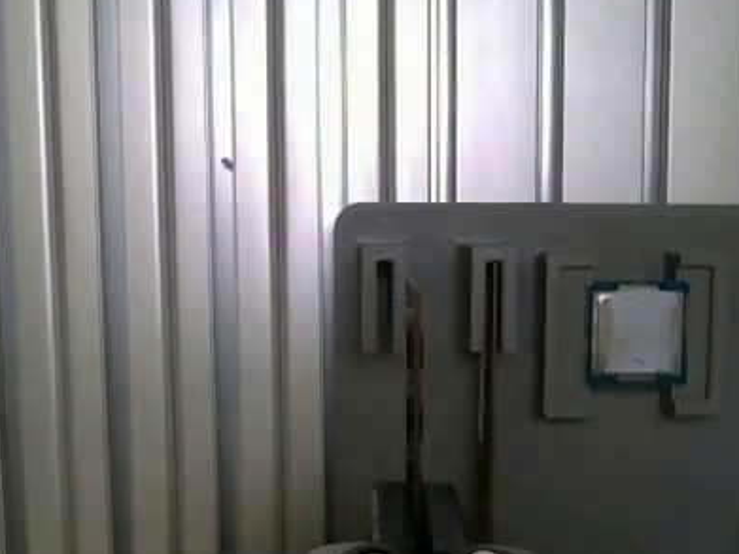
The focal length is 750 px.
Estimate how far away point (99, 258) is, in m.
0.268
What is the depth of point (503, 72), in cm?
26.7
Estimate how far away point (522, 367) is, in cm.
26.6
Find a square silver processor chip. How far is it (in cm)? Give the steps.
Pixel: (635, 345)
Edge pixels: (635, 284), (635, 380)
Size in pixels = 380 - 284 = 96 px
Actual size ~ 3.4 cm
Distance from the camera = focal length * actual size / size in pixels = 750 * 3.4 / 96 = 26.6 cm
